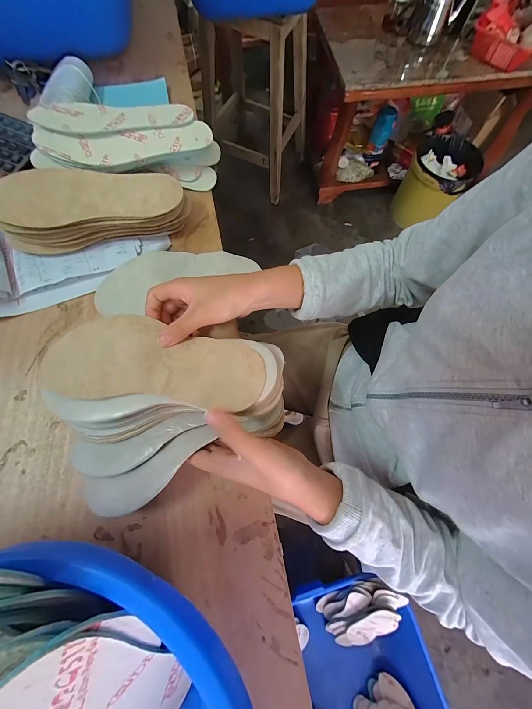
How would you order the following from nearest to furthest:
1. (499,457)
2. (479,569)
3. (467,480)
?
(499,457) → (467,480) → (479,569)

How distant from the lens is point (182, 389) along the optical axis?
9.76 inches

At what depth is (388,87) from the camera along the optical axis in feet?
2.743

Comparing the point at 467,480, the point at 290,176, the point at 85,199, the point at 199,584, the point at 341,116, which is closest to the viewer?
the point at 467,480

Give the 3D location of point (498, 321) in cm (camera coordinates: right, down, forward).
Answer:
(17.3, -2.5, 18.9)

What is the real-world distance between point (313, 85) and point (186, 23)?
96.3 centimetres

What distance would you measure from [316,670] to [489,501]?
99.0 centimetres

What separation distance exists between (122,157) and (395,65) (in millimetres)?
1109

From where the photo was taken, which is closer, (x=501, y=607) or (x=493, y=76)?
(x=501, y=607)

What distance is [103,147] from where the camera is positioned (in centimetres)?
36.5

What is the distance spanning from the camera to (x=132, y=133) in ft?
1.232

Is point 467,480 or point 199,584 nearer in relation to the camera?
point 467,480

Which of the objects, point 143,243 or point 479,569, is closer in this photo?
point 479,569

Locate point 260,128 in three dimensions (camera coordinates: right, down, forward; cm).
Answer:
(-3.1, -116.8, 130.9)

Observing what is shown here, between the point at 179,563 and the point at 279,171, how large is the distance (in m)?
1.331

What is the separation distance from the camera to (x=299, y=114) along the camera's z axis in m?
1.096

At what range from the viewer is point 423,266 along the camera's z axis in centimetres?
28.8

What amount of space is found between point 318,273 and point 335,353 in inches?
7.92

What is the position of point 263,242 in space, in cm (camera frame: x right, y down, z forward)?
(-1.4, -53.5, 120.6)

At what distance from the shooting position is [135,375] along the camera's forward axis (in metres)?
0.254

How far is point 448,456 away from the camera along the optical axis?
0.205 meters

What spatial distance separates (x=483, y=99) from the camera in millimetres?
1086

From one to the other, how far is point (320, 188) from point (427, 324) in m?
1.181
